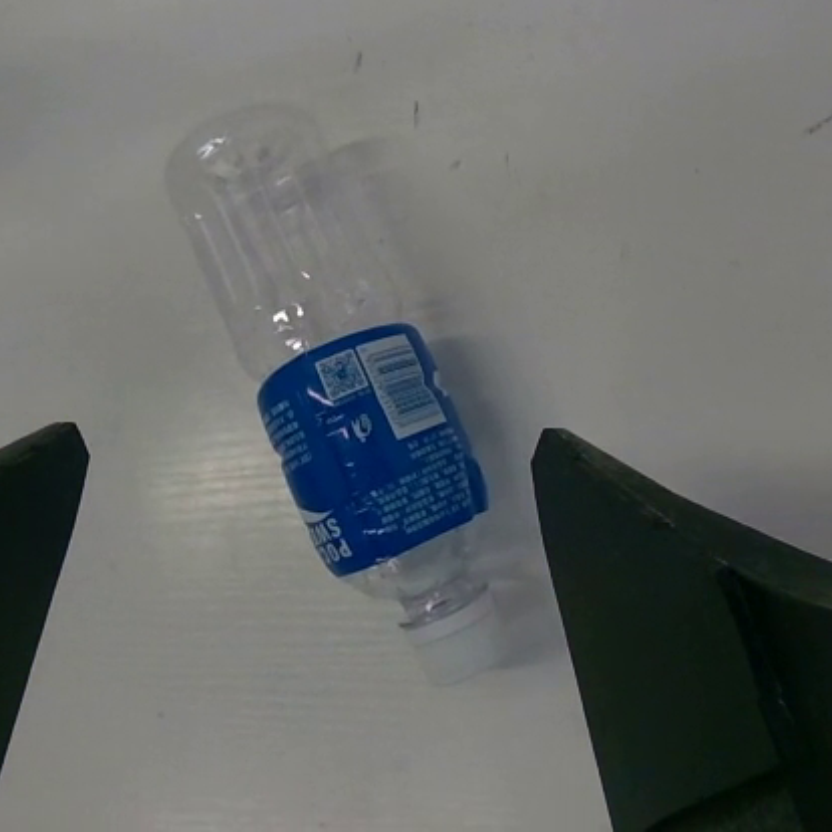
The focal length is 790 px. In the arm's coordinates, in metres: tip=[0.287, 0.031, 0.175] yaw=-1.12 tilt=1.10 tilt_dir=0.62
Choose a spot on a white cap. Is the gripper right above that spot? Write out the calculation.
White cap: at (459, 646)
Spot straight below the gripper: (425, 469)
Offset right in the image ~ 0.007 m
Offset up in the image ~ -0.054 m
Image right, in the arm's axes = (cos(yaw), sin(yaw)) = (cos(-1.12), sin(-1.12)) = (0.436, -0.900)
Image up, in the arm's axes = (-sin(yaw), cos(yaw)) = (0.900, 0.436)
Move = offset right * image right + offset up * image up = 0.007 * (0.436, -0.900) + (-0.054) * (0.900, 0.436) = (-0.046, -0.030) m
Goal = tip + move = (0.287, 0.031) + (-0.046, -0.030) = (0.241, 0.001) m
Length of the move = sqrt((-0.046)**2 + (-0.030)**2) = 0.055 m
Lined up (within 0.02 m)? 0.055 >= 0.02, so no
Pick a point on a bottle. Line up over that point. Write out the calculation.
Bottle: at (364, 429)
Spot straight below the gripper: (425, 469)
Offset right in the image ~ -0.017 m
Offset up in the image ~ 0.013 m
Image right, in the arm's axes = (cos(yaw), sin(yaw)) = (cos(-1.12), sin(-1.12)) = (0.436, -0.900)
Image up, in the arm's axes = (-sin(yaw), cos(yaw)) = (0.900, 0.436)
Move = offset right * image right + offset up * image up = -0.017 * (0.436, -0.900) + 0.013 * (0.900, 0.436) = (0.004, 0.021) m
Goal = tip + move = (0.287, 0.031) + (0.004, 0.021) = (0.291, 0.052) m
Length of the move = sqrt(0.004**2 + 0.021**2) = 0.021 m
Lined up to begin with (within 0.02 m)? 0.021 >= 0.02, so no
